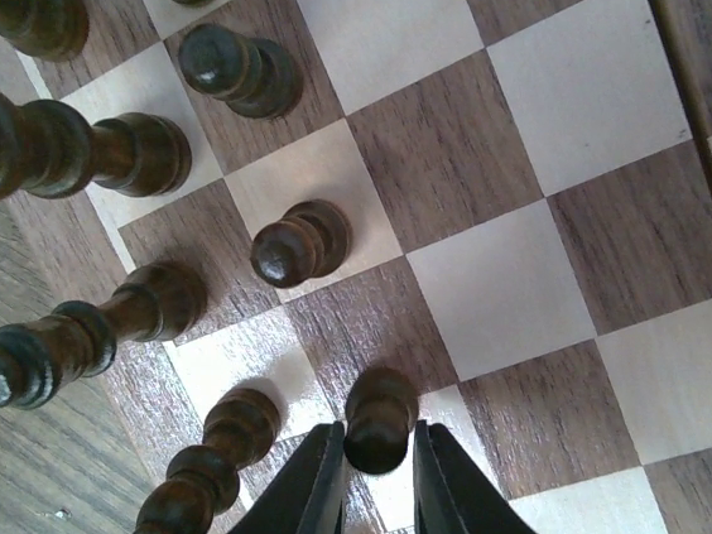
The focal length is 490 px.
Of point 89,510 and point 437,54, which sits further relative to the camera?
point 89,510

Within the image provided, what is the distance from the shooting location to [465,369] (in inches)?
4.16

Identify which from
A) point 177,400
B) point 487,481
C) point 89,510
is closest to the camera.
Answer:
point 487,481

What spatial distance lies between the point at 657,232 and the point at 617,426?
0.135 ft

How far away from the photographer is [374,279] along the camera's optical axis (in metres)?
0.106

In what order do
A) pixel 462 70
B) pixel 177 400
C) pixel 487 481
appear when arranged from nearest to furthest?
pixel 487 481 < pixel 462 70 < pixel 177 400

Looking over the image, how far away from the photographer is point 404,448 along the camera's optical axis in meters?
0.087

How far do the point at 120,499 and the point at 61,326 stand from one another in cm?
11.2

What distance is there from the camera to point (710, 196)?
0.294ft

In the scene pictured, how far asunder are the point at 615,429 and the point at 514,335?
0.098ft

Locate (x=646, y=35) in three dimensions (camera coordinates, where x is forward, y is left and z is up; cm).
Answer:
(8.7, -5.2, 4.2)

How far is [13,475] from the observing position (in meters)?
0.169

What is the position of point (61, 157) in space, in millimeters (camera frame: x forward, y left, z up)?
(77, 45, 17)

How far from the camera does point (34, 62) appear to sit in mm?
111

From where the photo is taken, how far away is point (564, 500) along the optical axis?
0.351 ft

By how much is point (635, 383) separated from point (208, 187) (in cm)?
9.9

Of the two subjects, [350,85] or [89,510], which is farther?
[89,510]

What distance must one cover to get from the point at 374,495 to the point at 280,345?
1.68 inches

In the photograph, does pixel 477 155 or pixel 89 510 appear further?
pixel 89 510

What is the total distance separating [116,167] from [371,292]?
0.181 feet

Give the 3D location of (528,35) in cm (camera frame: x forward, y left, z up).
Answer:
(9.1, -3.2, 4.3)

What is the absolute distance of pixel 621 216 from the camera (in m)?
0.093

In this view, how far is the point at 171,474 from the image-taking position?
0.305 ft
